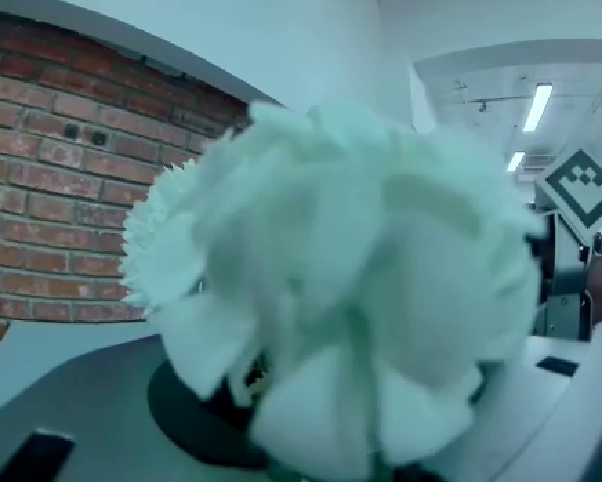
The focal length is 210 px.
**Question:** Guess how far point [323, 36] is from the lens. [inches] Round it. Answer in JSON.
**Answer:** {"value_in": 24}

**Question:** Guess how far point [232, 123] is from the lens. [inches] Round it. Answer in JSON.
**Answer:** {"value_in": 23}

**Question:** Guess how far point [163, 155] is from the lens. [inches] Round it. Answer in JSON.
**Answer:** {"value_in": 18}

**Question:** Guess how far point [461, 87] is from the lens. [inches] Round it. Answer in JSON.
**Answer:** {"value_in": 69}

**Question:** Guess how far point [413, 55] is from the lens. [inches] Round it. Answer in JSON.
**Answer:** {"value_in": 34}

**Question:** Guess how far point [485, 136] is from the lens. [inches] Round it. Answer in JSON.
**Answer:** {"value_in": 104}

